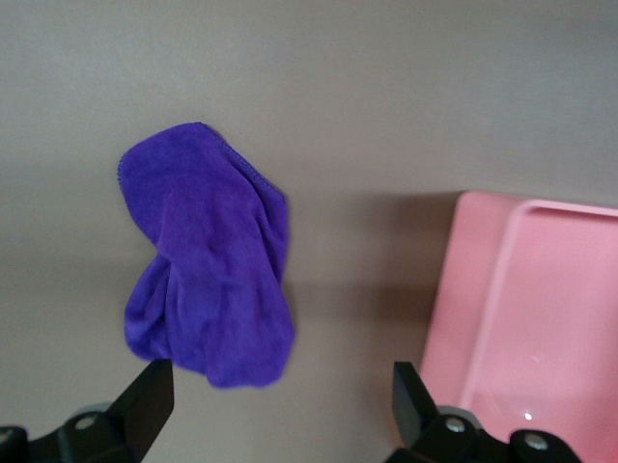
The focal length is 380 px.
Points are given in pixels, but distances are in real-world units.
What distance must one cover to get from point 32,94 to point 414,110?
0.992 ft

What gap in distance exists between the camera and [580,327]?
1.157ft

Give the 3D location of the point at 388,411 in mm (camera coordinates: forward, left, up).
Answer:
(376, -78, -181)

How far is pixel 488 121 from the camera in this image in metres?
0.304

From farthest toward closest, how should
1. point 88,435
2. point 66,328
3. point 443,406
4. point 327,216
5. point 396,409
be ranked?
1. point 66,328
2. point 327,216
3. point 443,406
4. point 396,409
5. point 88,435

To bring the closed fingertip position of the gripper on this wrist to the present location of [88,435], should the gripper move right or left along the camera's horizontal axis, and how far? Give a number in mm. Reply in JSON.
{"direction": "left", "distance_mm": 49}

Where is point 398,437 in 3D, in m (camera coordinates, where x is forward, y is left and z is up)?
(0.385, -0.090, -0.212)

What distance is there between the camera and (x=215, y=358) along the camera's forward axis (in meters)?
0.328

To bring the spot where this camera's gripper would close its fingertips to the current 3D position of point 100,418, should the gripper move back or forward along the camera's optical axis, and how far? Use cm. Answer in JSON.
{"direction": "back", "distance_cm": 5.5}

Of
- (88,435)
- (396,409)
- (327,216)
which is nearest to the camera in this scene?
(88,435)

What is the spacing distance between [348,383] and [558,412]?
0.218 m

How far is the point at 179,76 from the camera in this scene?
0.290 meters

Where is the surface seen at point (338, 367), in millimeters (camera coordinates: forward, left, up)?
(362, -26, -131)

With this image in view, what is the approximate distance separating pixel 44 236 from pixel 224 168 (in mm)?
171

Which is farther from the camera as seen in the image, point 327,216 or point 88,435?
point 327,216

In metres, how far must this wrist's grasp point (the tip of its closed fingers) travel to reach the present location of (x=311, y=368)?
0.211

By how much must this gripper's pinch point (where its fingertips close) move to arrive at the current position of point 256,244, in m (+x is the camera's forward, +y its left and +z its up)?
(0.144, 0.034, 0.050)

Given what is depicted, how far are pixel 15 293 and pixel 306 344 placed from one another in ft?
0.877

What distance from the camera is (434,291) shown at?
343 mm

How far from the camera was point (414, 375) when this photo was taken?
0.439 ft

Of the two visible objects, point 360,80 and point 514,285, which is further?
point 514,285

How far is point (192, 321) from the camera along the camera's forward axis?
0.325 meters

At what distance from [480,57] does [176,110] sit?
24.4cm

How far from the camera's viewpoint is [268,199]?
311 mm

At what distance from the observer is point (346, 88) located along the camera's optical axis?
295 mm

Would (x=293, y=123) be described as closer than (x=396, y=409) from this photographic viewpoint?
No

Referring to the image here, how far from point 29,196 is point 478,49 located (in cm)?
38.5
